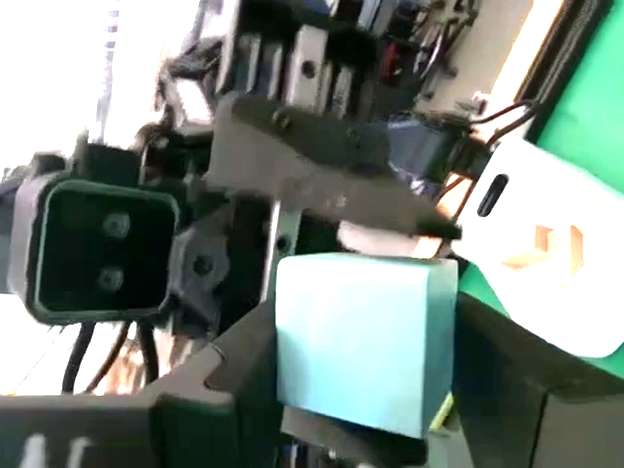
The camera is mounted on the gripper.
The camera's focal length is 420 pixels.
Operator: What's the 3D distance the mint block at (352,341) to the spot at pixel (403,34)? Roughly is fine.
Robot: 4.0 metres.
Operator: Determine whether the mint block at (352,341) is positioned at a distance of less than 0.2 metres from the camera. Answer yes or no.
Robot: Yes.
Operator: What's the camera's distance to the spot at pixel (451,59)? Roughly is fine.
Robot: 3.2 metres.
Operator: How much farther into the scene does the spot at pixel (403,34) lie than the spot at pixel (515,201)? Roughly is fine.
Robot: 3.1 metres.
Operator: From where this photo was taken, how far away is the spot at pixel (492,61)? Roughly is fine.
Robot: 2.5 metres.
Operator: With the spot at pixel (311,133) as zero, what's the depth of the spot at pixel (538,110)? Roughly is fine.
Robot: 0.4 metres.
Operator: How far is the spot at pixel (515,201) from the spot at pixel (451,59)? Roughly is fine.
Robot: 3.1 metres.
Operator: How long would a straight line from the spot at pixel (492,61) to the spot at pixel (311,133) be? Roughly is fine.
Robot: 2.8 metres.
